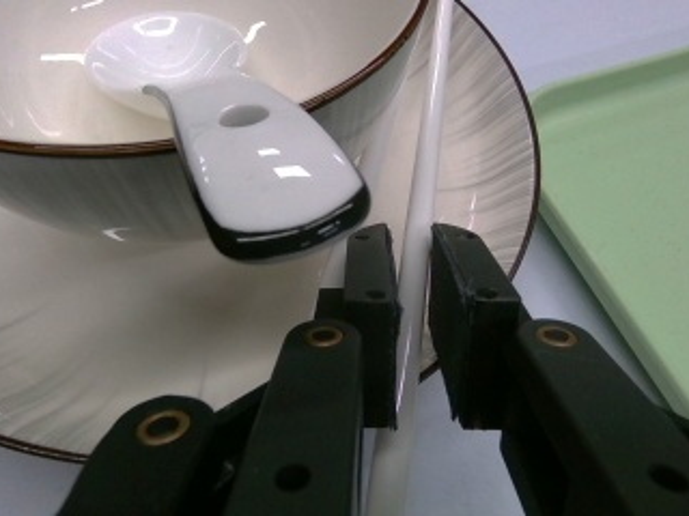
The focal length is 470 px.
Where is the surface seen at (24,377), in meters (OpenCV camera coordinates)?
(-0.071, 0.027, 0.107)

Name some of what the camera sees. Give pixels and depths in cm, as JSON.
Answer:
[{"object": "thin white chopstick", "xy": [420, 183], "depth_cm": 11.9}, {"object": "bowl", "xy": [37, 65], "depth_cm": 12.2}, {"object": "white ceramic spoon", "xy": [250, 162], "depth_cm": 5.2}, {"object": "ribbed plate", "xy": [48, 366], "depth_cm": 11.2}]

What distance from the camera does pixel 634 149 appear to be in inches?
6.79

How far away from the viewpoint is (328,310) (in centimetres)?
8.1

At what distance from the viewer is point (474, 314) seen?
7.2cm

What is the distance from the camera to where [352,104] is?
7.9cm

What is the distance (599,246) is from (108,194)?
5.74 inches

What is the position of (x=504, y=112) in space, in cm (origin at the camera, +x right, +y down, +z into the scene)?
(5.0, -4.5, 14.3)

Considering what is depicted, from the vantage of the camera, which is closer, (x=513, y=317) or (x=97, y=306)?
(x=513, y=317)

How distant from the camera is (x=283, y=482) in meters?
0.049

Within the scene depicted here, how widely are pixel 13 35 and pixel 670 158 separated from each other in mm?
214

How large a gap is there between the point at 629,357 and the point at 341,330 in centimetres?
11.1

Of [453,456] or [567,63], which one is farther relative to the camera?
[567,63]

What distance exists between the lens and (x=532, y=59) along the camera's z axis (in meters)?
0.192

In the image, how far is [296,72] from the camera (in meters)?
0.141

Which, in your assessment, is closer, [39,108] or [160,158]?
[160,158]

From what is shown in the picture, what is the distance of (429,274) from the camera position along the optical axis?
99mm

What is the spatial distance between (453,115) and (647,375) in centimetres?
10.1
